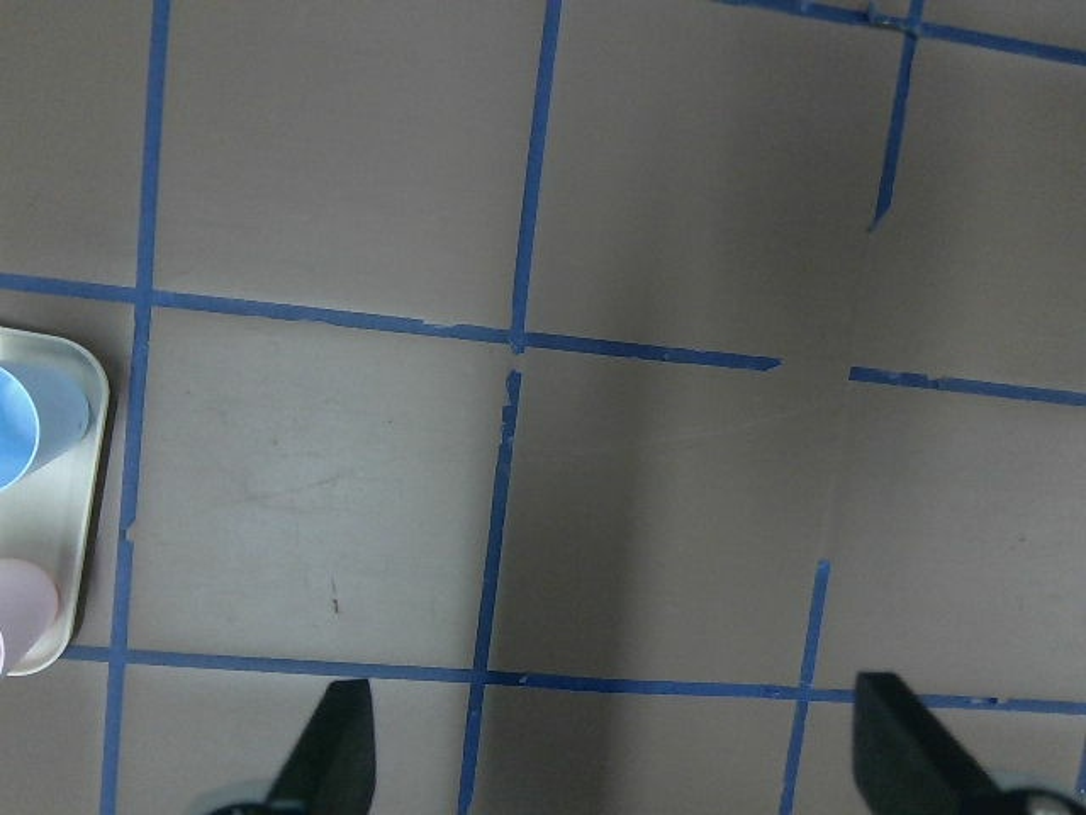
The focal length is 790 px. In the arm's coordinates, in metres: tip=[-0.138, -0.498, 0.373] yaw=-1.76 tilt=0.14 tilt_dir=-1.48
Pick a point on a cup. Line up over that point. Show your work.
Cup: at (43, 403)
Spot straight below the gripper: (498, 454)
Error right in the picture ≈ -0.251 m
Error up in the picture ≈ 0.049 m
Picture right, in the arm's axes = (cos(yaw), sin(yaw)) = (cos(-1.76), sin(-1.76)) = (-0.188, -0.982)
Picture up, in the arm's axes = (-sin(yaw), cos(yaw)) = (0.982, -0.188)
Move = error right * picture right + error up * picture up = -0.251 * (-0.188, -0.982) + 0.049 * (0.982, -0.188) = (0.095, 0.237) m
Target = tip + move = (-0.138, -0.498) + (0.095, 0.237) = (-0.043, -0.261) m
Distance to move = sqrt(0.095^2 + 0.237^2) = 0.255 m
Lined up to begin with (within 0.02 m)? 0.255 >= 0.02, so no
